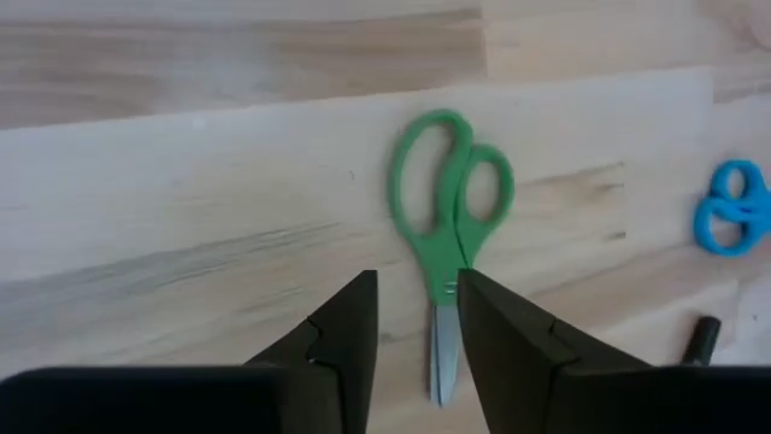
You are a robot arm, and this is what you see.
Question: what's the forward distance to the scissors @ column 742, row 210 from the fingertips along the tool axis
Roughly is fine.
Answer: 0.12 m.

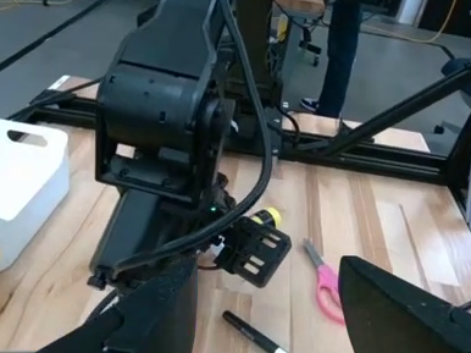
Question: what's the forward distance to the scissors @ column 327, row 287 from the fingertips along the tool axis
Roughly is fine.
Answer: 0.32 m.

